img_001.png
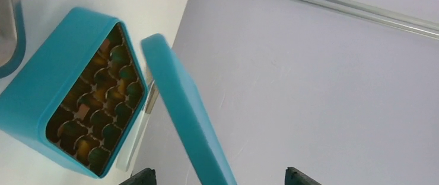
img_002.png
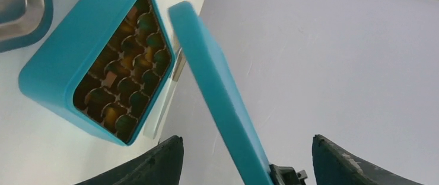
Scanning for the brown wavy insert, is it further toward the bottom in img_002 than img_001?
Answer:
No
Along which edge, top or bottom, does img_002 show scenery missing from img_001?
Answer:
Bottom
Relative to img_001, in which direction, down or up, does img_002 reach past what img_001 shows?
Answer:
Down
